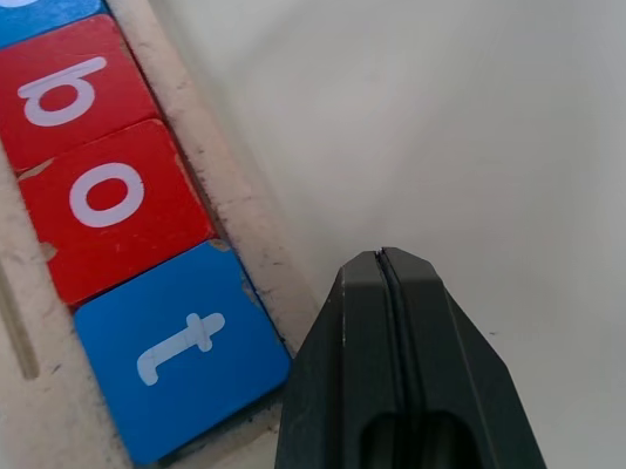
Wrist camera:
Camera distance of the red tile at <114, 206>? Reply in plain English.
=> The distance between the lens and the red tile at <114, 206> is 9.2 centimetres.
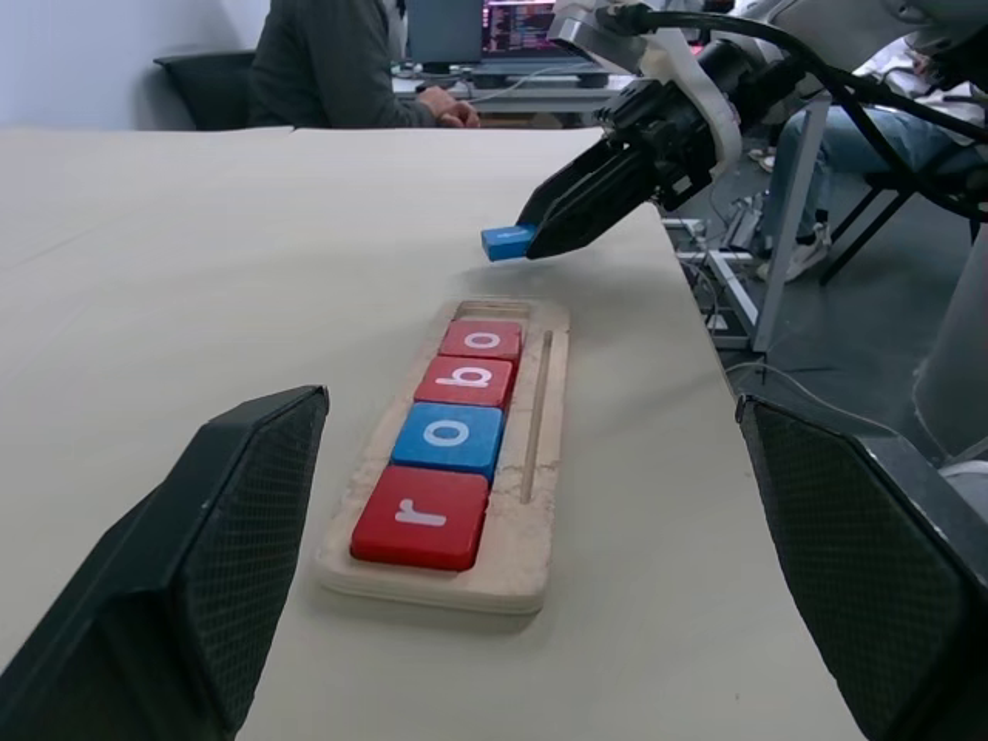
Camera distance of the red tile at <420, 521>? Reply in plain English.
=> The distance between the lens and the red tile at <420, 521> is 15.2 centimetres.
